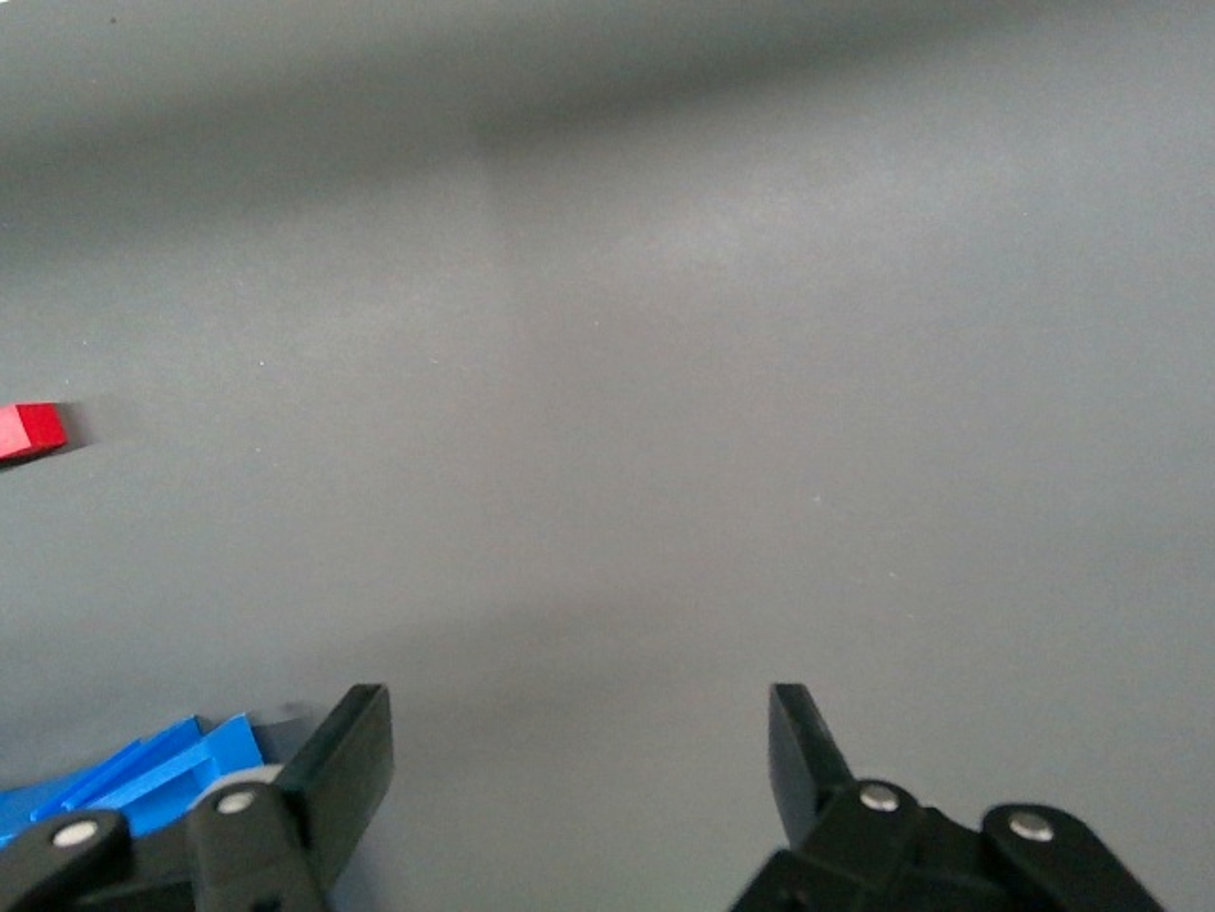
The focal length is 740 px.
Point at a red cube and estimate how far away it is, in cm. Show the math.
Position in the image: (33, 430)
Opposite edges: (24, 403), (36, 457)
Size in pixels = sqrt((36 - 24)**2 + (457 - 403)**2) = 55 px
True size ~ 4.3 cm
Distance from the camera = focal length * true size / size in pixels = 740 * 4.3 / 55 = 57.9 cm
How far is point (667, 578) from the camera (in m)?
0.595
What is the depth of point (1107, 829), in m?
0.608
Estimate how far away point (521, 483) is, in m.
0.590
